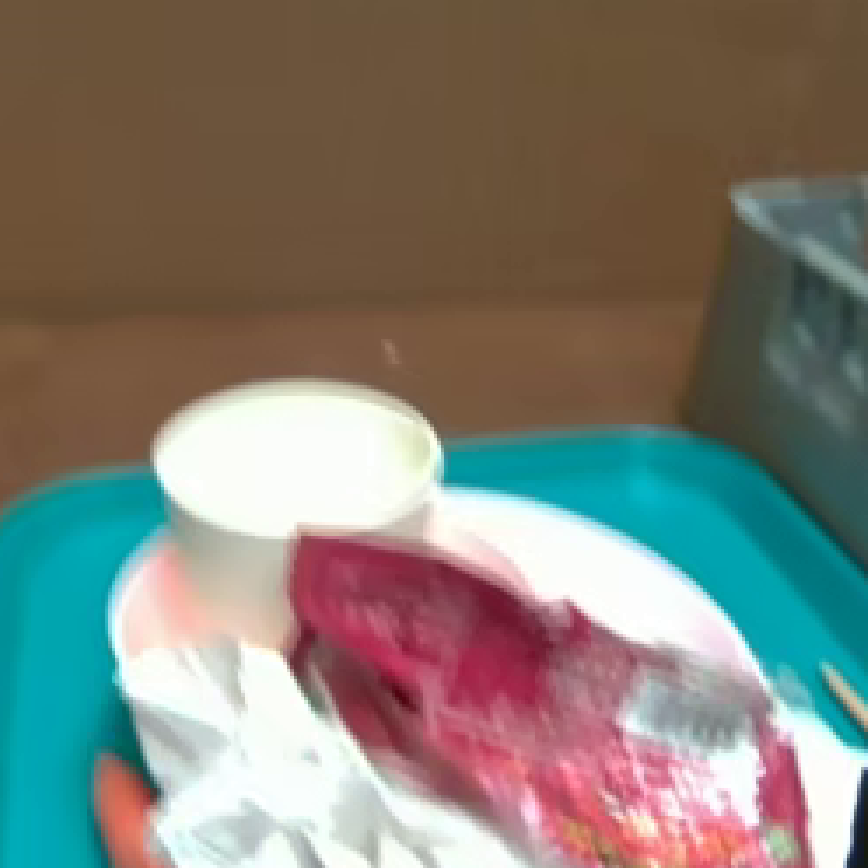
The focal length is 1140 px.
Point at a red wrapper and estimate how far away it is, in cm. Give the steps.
Position in the image: (603, 736)
Edge pixels: (301, 647), (806, 835)
Apparent size = √((806 − 301)² + (835 − 647)²) = 539 px
True size ≈ 12.3 cm
Depth = focal length × true size / apparent size = 1140 × 12.3 / 539 = 26.0 cm
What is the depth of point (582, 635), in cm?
26.6
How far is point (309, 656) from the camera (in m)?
0.25
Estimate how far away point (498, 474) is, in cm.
46.7
